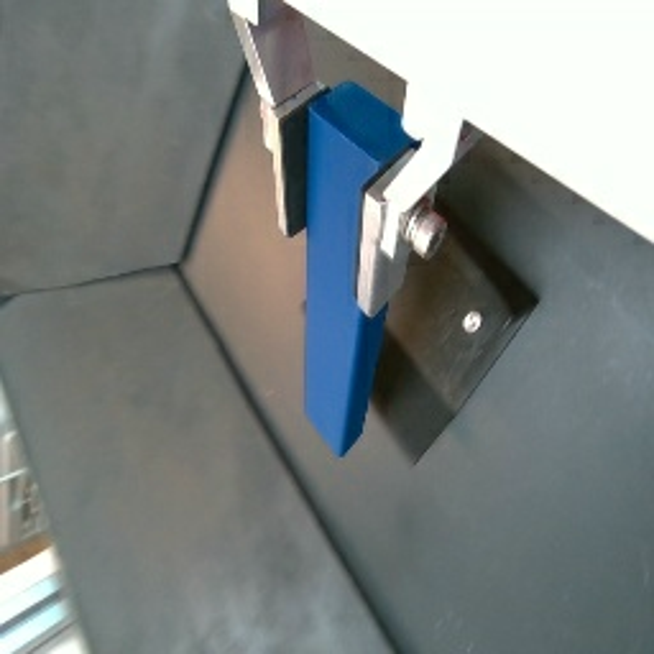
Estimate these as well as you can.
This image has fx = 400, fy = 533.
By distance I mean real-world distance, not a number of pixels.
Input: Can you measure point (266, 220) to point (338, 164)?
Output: 251 millimeters
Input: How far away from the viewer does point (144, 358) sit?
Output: 425 millimeters
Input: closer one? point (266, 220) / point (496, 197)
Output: point (496, 197)
